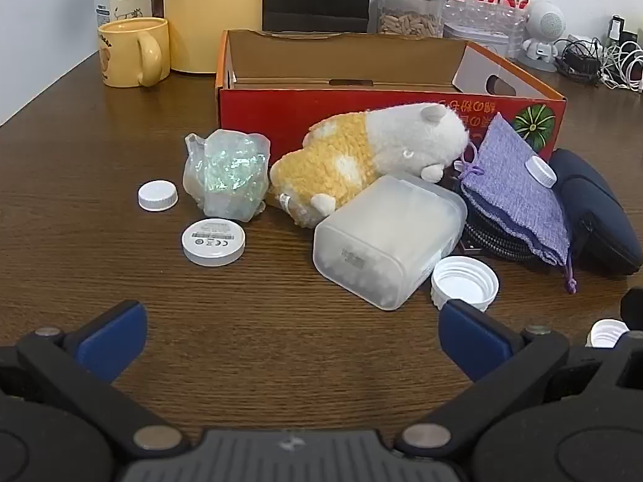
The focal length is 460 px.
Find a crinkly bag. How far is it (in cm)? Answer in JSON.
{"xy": [226, 173], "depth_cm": 28.9}
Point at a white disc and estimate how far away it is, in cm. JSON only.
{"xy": [214, 242], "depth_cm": 28.5}
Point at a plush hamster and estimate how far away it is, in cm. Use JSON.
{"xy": [371, 154], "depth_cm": 30.5}
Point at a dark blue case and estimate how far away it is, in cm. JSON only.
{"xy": [598, 210], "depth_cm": 26.8}
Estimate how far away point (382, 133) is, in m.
0.30
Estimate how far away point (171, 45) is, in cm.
59.4
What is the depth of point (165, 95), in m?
0.53
